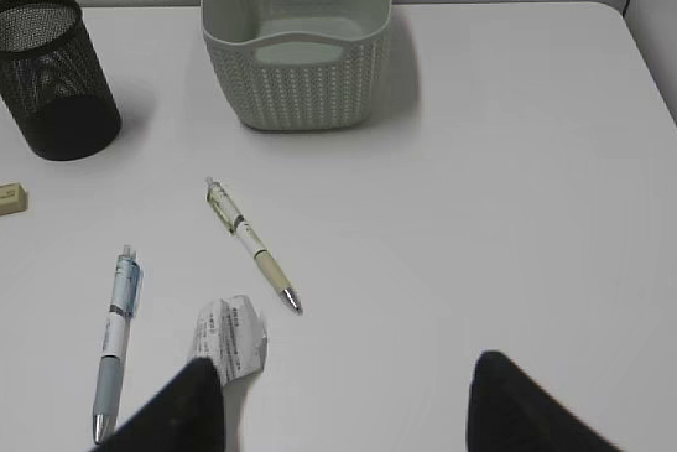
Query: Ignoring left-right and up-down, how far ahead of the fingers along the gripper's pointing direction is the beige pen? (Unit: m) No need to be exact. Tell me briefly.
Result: About 0.33 m.
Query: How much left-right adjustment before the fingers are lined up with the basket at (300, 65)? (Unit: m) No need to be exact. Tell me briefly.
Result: For the basket at (300, 65): 0.03 m to the left.
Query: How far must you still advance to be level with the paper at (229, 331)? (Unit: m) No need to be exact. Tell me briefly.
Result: 0.22 m more.
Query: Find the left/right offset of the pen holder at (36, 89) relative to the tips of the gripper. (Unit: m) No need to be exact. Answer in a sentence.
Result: I'd say 0.22 m to the left.
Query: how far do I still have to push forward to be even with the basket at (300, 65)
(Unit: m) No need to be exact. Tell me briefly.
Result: 0.37 m along the approach axis.
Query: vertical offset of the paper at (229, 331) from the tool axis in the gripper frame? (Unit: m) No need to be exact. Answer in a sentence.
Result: The up/down move of the end effector in its own frame that lines it up with the paper at (229, 331) is 0.11 m down.
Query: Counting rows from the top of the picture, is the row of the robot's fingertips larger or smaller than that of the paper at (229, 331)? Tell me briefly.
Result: The row number is larger for the robot's fingertips.
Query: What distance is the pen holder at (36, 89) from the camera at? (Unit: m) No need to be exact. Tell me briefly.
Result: About 0.44 m from the camera.
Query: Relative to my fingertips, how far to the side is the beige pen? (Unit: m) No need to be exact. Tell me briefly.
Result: Roughly 0.08 m to the left for the beige pen.
